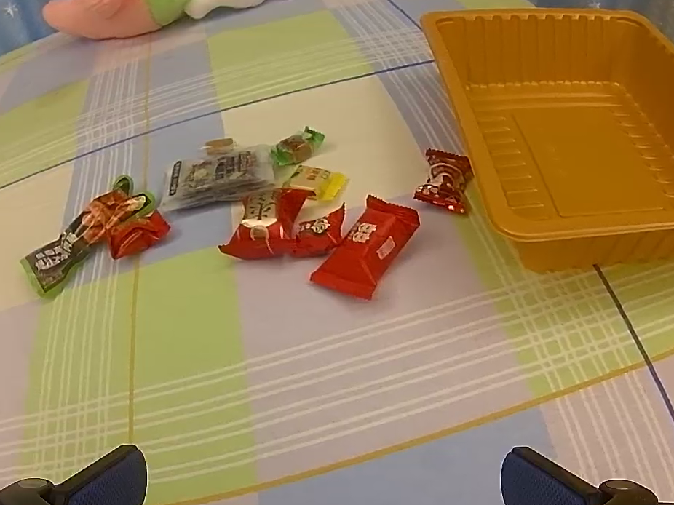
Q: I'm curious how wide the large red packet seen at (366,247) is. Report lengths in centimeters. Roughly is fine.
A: 3 centimeters.
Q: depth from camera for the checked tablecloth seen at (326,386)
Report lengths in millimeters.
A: 292 millimeters.
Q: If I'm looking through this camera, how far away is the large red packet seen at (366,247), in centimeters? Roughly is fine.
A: 31 centimeters.
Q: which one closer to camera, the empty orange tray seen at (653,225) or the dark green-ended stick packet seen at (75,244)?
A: The empty orange tray.
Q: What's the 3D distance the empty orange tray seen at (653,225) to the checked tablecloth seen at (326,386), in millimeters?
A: 193 millimeters.
